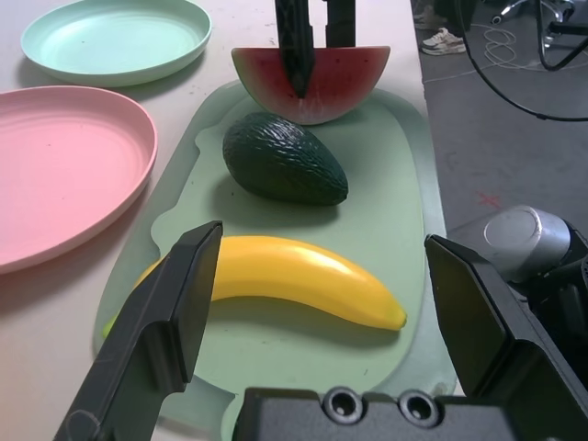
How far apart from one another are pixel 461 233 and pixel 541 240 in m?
0.091

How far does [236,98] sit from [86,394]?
296mm

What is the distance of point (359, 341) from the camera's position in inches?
7.49

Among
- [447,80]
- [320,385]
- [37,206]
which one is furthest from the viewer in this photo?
[447,80]

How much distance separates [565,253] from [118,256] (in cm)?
40.4

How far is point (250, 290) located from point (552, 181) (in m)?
1.484

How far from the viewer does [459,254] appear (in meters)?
0.105

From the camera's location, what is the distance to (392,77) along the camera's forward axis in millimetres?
353

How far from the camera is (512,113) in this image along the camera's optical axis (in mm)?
1553

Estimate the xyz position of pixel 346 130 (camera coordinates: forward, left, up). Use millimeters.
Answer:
(299, -44, 76)

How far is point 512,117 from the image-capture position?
1.535m

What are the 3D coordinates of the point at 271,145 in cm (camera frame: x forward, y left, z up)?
(21.2, 1.3, 4.5)

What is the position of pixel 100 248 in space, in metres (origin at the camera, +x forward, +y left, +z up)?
(0.229, 0.122, -0.017)

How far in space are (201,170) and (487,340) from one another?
0.736 feet

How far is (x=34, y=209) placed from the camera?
24.4 cm

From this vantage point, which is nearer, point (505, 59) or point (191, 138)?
point (191, 138)

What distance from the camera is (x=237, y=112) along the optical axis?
311 mm

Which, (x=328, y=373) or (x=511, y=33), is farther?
(x=511, y=33)

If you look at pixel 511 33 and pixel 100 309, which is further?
pixel 511 33

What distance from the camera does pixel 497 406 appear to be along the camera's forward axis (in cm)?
6.1

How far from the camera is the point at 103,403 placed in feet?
0.203

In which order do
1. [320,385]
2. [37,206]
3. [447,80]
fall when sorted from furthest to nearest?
1. [447,80]
2. [37,206]
3. [320,385]

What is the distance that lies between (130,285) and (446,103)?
170.4cm
